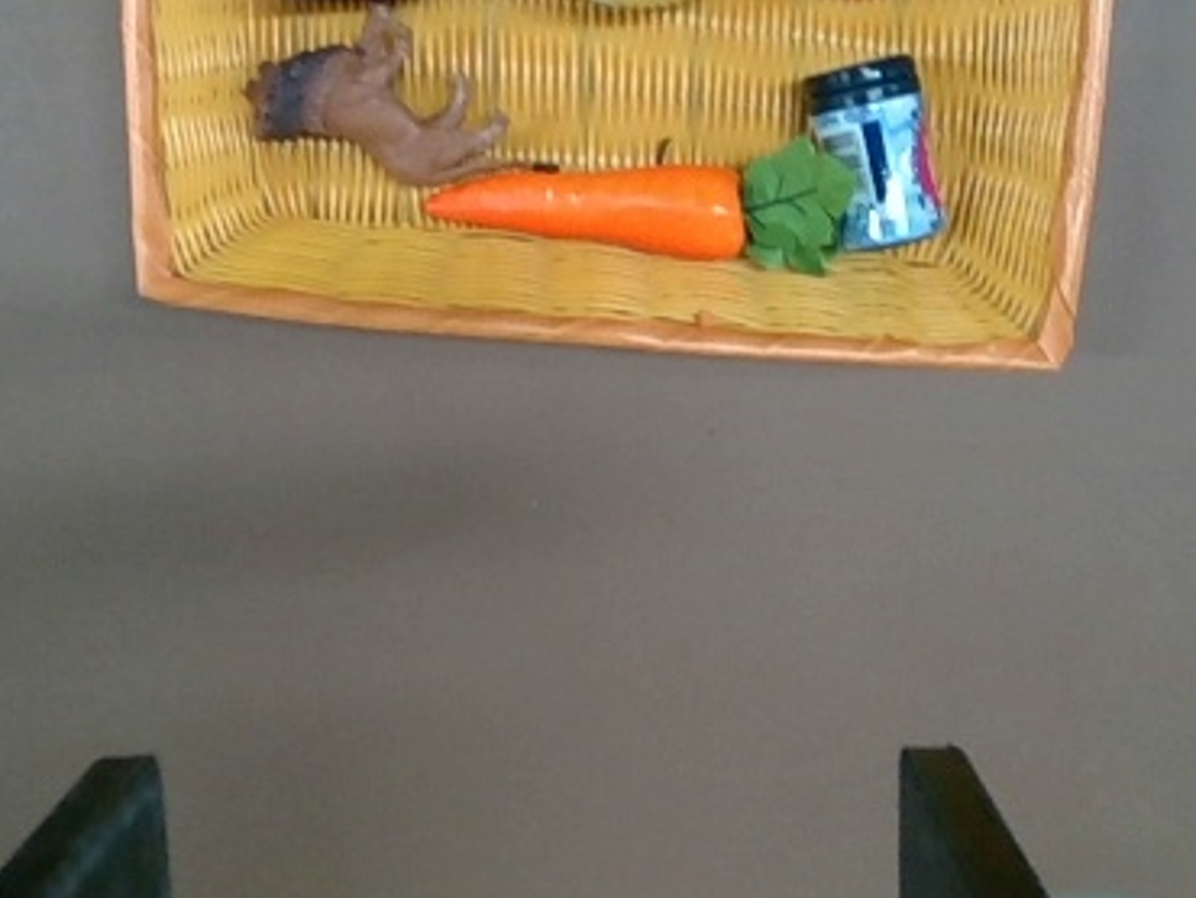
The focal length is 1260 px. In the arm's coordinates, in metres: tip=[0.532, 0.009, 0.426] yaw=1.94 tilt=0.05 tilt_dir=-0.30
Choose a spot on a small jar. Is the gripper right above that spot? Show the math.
Small jar: at (864, 108)
Going straight down, the gripper lands at: (612, 324)
Offset right in the picture ≈ 0.105 m
Offset up in the picture ≈ 0.086 m
Picture right, in the arm's axes = (cos(yaw), sin(yaw)) = (cos(1.94), sin(1.94)) = (-0.361, 0.933)
Picture up, in the arm's axes = (-sin(yaw), cos(yaw)) = (-0.933, -0.361)
Move = offset right × picture right + offset up × picture up = 0.105 × (-0.361, 0.933) + 0.086 × (-0.933, -0.361) = (-0.118, 0.067) m
New position = tip + move = (0.532, 0.009) + (-0.118, 0.067) = (0.414, 0.076) m
Length of the move = √((-0.118)² + 0.067²) = 0.136 m
Lined up (within 0.02 m)? 0.136 ≥ 0.02, so no
